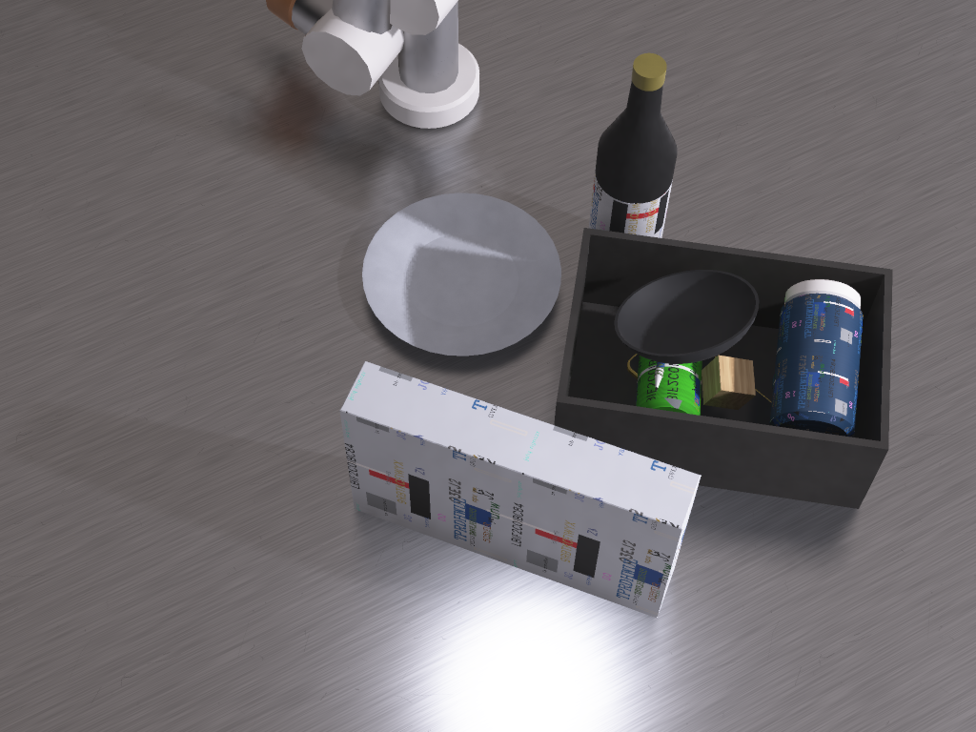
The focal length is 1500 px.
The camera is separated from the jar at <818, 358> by 1.37 m.
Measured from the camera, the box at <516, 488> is 1.27 m away.
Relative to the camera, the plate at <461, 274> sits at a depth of 1.58 m.
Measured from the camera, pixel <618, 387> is 1.51 m away.
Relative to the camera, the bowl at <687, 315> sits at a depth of 1.45 m.
